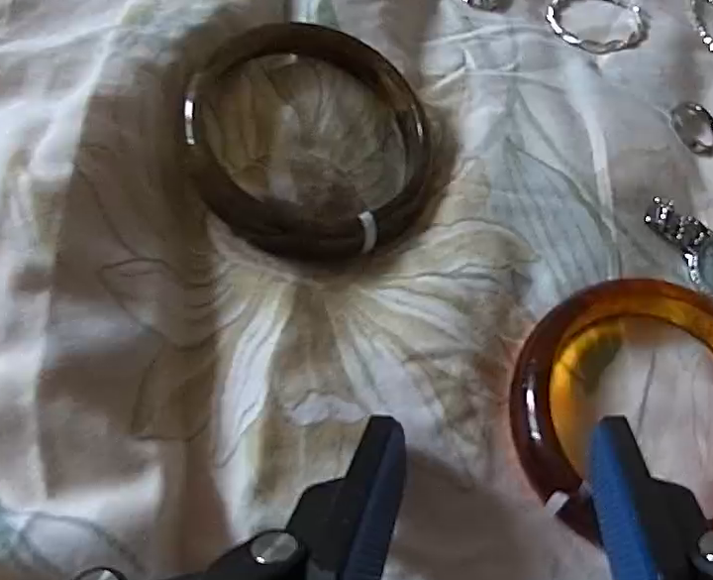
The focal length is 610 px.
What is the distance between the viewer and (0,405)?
0.111 m

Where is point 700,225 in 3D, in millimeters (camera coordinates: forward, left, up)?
(165, -105, 20)

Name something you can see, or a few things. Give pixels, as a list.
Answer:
- dark brown bangle (221, 191)
- ring (698, 127)

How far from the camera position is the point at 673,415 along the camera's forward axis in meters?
0.136

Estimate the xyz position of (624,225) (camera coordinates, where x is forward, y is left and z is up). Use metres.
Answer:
(0.163, -0.077, 0.019)

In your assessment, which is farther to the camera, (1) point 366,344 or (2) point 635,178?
(2) point 635,178

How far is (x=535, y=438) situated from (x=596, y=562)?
33mm

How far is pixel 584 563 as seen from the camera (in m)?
0.120

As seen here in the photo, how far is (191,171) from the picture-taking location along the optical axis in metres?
0.155

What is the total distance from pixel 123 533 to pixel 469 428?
3.14 inches

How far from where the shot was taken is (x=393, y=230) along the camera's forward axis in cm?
16.2

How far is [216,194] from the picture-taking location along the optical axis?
0.153 m

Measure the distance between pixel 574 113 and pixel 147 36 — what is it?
5.39 inches

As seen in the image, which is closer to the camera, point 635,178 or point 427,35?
point 635,178

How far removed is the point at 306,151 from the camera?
0.549 ft

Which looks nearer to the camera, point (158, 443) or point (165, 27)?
point (158, 443)

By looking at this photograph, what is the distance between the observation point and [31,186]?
134mm

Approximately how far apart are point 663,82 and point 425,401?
0.491 ft
